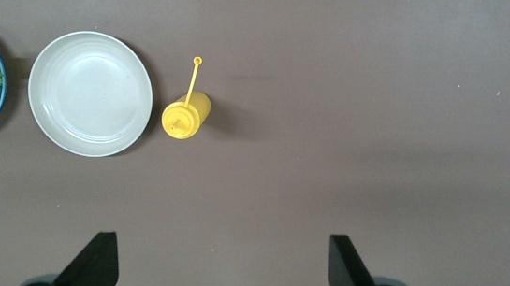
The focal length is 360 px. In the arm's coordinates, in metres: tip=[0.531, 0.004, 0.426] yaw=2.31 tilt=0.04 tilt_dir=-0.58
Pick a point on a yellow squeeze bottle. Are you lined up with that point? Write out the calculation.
Yellow squeeze bottle: at (184, 116)
Where the gripper would land: (250, 114)
Gap right in the picture ~ -0.073 m
Gap up in the picture ~ 0.021 m
Picture right, in the arm's axes = (cos(yaw), sin(yaw)) = (cos(2.31), sin(2.31)) = (-0.674, 0.739)
Picture up, in the arm's axes = (-sin(yaw), cos(yaw)) = (-0.739, -0.674)
Move = gap right * picture right + gap up * picture up = -0.073 * (-0.674, 0.739) + 0.021 * (-0.739, -0.674) = (0.034, -0.068) m
Goal = tip + move = (0.531, 0.004) + (0.034, -0.068) = (0.565, -0.064) m
Distance to move = sqrt(0.034**2 + (-0.068)**2) = 0.076 m
Lined up (within 0.02 m)? 0.076 >= 0.02, so no
